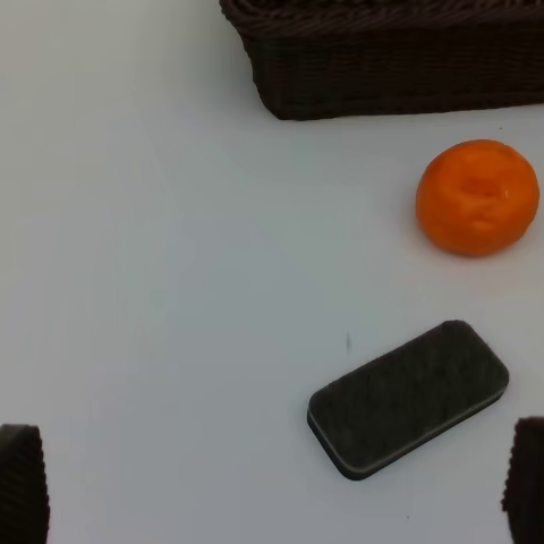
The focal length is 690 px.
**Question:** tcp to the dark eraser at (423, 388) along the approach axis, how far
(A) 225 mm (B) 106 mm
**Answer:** (A) 225 mm

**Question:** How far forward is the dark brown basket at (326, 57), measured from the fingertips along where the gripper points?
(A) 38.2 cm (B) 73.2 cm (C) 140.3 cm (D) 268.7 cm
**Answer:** (A) 38.2 cm

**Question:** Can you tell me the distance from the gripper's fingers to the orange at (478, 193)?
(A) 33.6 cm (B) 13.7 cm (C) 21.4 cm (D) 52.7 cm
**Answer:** (A) 33.6 cm

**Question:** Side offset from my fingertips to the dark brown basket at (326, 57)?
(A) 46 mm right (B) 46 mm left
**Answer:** (A) 46 mm right

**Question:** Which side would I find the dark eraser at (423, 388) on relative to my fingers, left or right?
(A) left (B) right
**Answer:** (B) right

